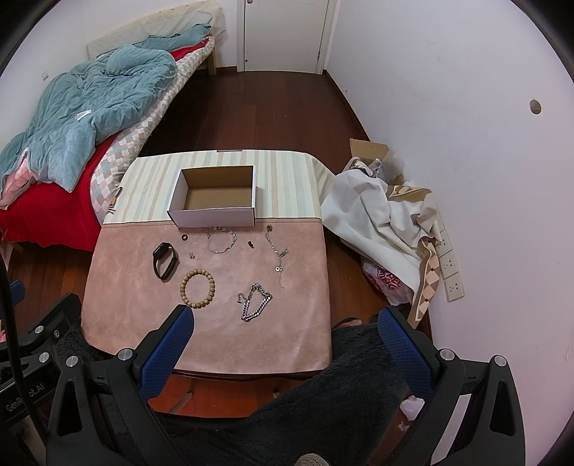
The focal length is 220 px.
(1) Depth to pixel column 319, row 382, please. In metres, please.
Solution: 0.294 metres from the camera.
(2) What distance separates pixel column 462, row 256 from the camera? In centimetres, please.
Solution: Estimated at 61.4 centimetres.
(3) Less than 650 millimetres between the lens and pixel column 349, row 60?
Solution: no
